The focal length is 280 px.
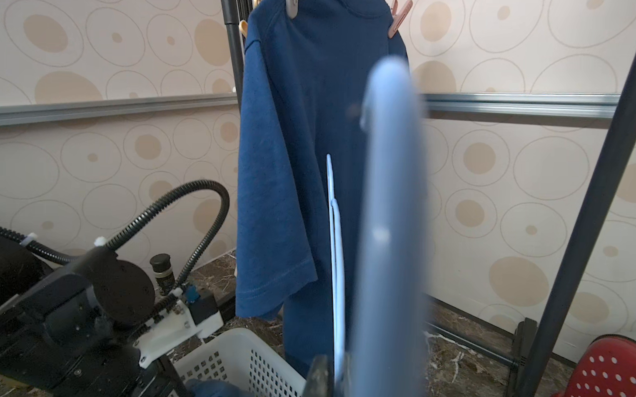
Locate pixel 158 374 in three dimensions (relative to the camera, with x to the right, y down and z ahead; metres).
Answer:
(-0.162, 0.169, 0.293)

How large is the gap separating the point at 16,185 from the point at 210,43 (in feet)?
1.684

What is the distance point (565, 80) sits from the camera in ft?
1.332

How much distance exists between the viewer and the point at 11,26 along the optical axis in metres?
0.546

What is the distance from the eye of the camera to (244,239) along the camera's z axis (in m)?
0.254

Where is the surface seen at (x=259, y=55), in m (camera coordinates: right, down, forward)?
(-0.045, -0.104, 0.227)

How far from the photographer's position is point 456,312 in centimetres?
60.4

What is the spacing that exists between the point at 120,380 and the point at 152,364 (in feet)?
0.092

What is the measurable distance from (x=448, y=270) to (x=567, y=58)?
1.416 ft

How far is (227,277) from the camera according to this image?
77.4 centimetres

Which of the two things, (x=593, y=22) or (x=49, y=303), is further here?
(x=593, y=22)

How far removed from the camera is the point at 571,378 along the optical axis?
361 millimetres

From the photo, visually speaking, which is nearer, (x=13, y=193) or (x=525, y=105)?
(x=525, y=105)

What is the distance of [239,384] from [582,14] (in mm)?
737

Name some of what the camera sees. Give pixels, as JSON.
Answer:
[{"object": "pinkish clothespin", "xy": [399, 16]}]

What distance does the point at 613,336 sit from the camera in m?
0.313

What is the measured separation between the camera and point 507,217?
0.519 metres

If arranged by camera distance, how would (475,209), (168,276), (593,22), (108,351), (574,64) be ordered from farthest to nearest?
1. (168,276)
2. (475,209)
3. (574,64)
4. (593,22)
5. (108,351)
